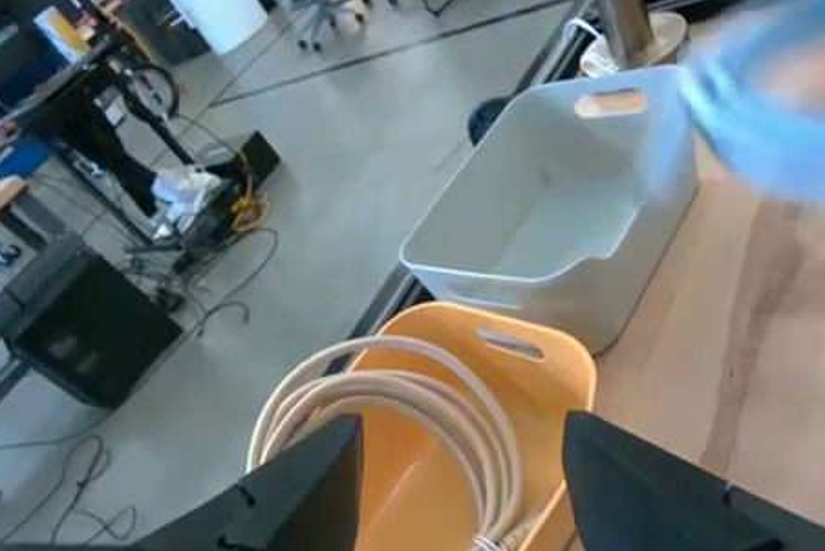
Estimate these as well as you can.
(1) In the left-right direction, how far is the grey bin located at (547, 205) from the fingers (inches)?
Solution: right 4.2 inches
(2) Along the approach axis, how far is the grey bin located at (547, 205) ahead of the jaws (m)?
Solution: 0.401 metres
